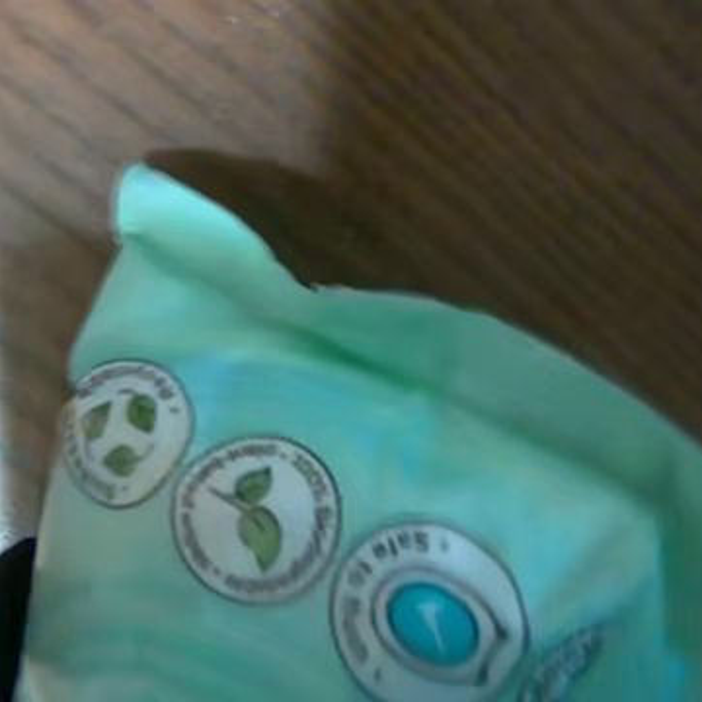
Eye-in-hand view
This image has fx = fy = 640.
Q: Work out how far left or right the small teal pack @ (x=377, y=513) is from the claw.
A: 0.011 metres to the right
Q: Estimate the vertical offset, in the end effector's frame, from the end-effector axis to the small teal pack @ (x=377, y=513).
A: 0.030 metres up
